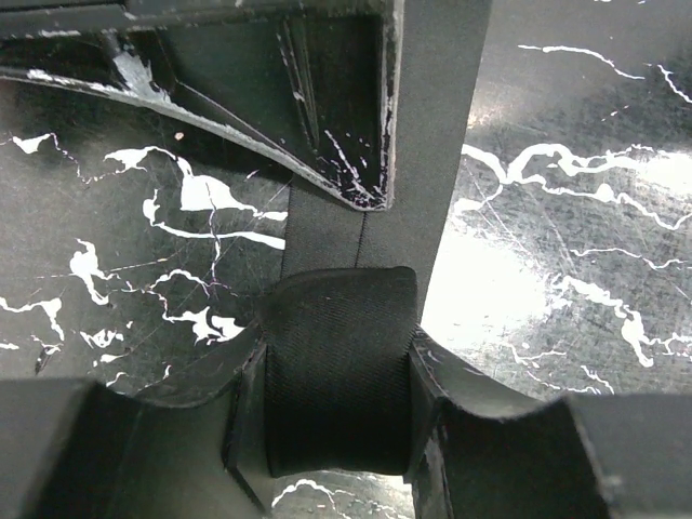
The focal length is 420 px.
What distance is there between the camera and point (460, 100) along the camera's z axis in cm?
16.3

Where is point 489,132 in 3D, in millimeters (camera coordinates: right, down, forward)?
(55, -51, 164)

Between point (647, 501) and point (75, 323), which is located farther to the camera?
point (75, 323)

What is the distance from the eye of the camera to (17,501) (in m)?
0.028

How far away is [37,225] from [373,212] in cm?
11.9

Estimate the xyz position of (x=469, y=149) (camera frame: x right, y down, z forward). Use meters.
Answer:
(0.047, -0.044, 0.163)

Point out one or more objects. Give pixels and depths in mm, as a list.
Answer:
- flat strip (433,162): 161 mm

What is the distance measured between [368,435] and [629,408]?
0.072 metres

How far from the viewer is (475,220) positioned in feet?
0.533

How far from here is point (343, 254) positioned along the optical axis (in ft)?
0.514

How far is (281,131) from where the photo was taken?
0.397 feet

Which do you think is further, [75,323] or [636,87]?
[636,87]

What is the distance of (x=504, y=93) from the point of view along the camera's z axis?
165 millimetres

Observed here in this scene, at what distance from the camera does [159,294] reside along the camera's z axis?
0.150 meters

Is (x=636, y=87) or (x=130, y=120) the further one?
(x=636, y=87)

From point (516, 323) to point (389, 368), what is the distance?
3.59 inches

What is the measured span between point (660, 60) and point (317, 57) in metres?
0.157

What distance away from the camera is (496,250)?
0.535 ft
